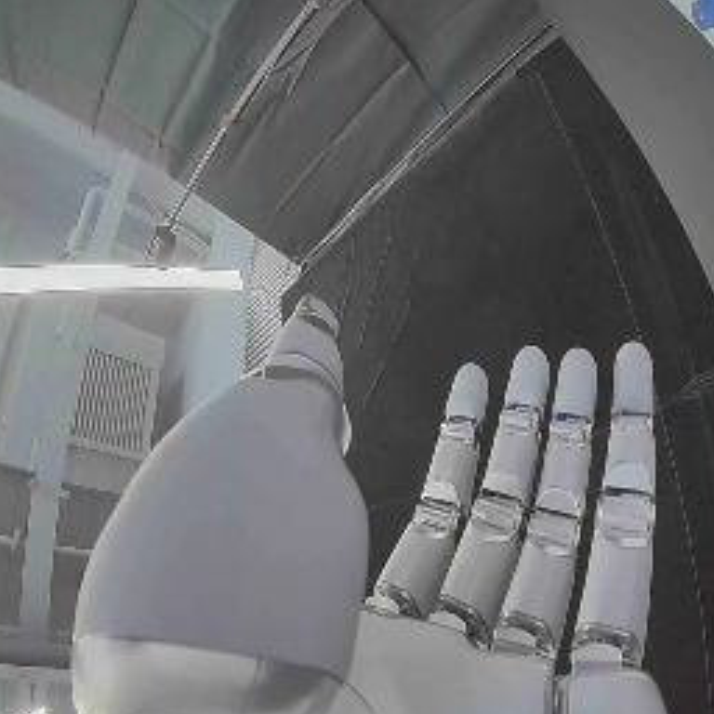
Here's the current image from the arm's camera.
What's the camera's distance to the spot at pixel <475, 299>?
33.8 in.
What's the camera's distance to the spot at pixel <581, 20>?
15.7 in.
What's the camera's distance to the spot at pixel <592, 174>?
28.4 in.
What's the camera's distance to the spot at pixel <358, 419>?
38.9 in.
